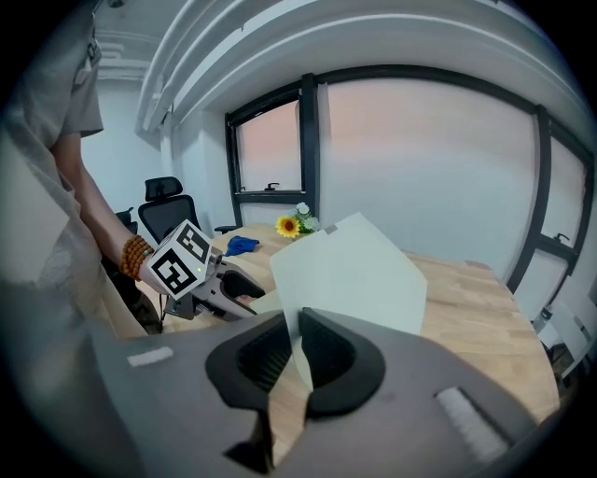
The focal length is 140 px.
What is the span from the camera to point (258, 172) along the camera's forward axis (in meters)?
1.226

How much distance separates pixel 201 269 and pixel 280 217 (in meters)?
0.395

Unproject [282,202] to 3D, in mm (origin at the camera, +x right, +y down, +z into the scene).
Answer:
(-140, -308, 1152)

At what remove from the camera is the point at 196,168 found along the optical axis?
1161 mm

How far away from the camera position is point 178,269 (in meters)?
0.139

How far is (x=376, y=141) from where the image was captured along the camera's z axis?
2.302 ft

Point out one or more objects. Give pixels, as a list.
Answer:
- lid (359, 271)

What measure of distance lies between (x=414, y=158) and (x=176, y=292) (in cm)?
111.9

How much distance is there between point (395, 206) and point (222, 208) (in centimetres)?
152.0

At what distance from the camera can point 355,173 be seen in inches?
33.21

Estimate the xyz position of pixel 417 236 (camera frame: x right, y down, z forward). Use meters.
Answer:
(0.787, -0.014, 0.773)

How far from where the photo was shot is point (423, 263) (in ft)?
1.409

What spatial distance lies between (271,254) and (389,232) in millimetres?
800

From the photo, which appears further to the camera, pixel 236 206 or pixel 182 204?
pixel 236 206

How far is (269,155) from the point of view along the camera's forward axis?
1102 millimetres

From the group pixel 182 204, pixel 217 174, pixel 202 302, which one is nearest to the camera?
pixel 202 302

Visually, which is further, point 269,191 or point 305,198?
point 269,191

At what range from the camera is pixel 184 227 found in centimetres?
16.5
